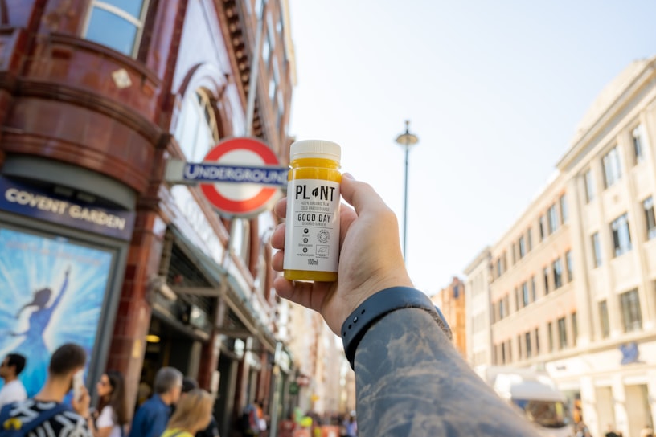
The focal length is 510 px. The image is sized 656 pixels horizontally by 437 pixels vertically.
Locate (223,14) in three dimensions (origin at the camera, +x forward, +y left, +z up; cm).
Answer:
(1274, 261, 510)

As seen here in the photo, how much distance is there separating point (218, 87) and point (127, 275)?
623cm

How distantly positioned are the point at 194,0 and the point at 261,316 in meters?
13.1

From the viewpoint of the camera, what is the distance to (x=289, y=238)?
1.74m

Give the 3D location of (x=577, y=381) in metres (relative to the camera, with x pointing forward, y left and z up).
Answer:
(26.52, -12.62, -8.28)

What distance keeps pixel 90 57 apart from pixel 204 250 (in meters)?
5.08

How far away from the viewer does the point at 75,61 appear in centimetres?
772

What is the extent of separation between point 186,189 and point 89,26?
3401 mm

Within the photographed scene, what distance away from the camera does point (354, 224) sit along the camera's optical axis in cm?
162

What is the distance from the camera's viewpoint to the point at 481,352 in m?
46.1

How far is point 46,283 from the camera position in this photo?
7.16 metres

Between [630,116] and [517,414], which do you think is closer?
[517,414]

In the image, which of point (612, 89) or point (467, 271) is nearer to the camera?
point (612, 89)

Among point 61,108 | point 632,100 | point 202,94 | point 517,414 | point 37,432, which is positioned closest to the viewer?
point 517,414

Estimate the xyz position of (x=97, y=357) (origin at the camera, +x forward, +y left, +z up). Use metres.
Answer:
(7.38, 3.36, -2.03)

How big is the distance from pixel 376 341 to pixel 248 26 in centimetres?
1464

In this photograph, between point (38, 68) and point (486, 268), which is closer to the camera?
point (38, 68)

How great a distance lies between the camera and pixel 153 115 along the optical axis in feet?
28.6

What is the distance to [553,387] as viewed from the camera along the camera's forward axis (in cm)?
1819

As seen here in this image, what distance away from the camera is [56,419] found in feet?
9.50

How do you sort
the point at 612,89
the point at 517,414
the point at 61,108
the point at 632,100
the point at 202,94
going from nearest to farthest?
the point at 517,414
the point at 61,108
the point at 202,94
the point at 632,100
the point at 612,89

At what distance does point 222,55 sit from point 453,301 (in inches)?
2193

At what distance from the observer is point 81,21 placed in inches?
317
